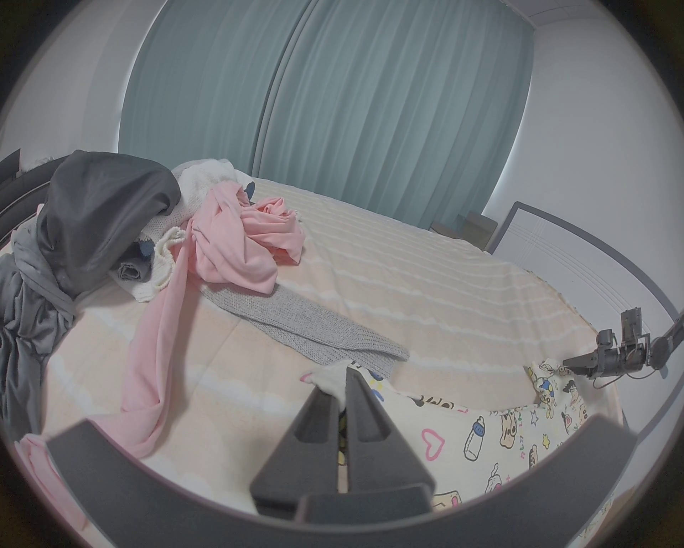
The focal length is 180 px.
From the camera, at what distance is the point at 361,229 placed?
58.7 centimetres

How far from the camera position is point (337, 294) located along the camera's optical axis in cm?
25.8

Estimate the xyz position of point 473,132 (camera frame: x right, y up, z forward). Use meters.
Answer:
(0.954, 1.022, 0.936)

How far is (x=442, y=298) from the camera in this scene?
35.4 centimetres

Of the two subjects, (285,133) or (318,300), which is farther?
(285,133)

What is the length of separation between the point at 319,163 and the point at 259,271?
1131 millimetres

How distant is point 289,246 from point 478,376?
32.4cm

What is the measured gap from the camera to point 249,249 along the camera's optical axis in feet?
0.574

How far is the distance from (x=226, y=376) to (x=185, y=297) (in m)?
0.108

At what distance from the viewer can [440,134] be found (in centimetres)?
95.4

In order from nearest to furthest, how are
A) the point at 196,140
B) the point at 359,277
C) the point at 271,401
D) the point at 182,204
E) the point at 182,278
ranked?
the point at 271,401
the point at 182,278
the point at 182,204
the point at 359,277
the point at 196,140

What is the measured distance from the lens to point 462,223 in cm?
130.1

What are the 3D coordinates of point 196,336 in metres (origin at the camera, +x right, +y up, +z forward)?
(-0.134, -0.058, 0.138)

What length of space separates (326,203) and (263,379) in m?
0.734

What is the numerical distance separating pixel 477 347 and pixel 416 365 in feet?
0.491

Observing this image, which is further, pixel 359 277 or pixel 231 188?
pixel 359 277

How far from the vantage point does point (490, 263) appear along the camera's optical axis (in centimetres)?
64.0

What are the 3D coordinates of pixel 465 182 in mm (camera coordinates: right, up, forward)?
(961, 701, 1162)

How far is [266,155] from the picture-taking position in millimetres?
1026

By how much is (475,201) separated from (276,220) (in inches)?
63.82

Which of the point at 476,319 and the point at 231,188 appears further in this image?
the point at 476,319

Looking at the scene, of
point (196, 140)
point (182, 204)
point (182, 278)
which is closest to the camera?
point (182, 278)

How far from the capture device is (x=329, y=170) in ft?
3.586
